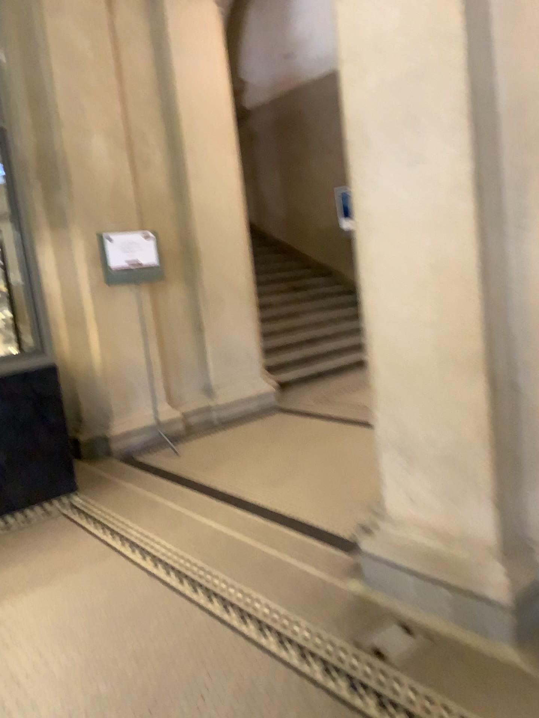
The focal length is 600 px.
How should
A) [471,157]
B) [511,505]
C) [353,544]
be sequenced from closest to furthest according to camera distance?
[471,157] → [511,505] → [353,544]

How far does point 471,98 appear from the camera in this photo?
191 centimetres

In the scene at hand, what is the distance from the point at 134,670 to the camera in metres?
2.21

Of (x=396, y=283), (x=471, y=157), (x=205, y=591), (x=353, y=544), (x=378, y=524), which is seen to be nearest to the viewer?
(x=471, y=157)

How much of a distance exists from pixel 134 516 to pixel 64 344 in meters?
1.88

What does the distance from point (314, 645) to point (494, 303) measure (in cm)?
140

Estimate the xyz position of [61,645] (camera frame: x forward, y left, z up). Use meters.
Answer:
(2.43, 0.84, -1.16)

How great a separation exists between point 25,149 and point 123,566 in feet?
9.08

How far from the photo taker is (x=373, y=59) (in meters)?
2.17

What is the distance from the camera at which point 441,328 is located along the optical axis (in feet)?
7.03

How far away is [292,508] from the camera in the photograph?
3.54 m

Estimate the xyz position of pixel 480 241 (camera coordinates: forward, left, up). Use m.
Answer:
(1.98, -0.69, 0.38)

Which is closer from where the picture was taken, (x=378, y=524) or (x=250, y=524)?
(x=378, y=524)

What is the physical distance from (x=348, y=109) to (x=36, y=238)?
2.64 m

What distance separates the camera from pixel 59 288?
489 cm

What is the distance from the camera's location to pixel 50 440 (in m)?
4.10

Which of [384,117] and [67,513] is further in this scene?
[67,513]

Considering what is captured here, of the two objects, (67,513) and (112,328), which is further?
(112,328)

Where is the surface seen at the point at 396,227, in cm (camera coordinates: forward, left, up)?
(221, -46, 48)

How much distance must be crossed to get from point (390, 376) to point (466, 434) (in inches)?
14.6

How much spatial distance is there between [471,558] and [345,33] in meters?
2.01

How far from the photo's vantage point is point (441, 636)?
86.8 inches

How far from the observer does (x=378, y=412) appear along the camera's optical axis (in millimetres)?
2449
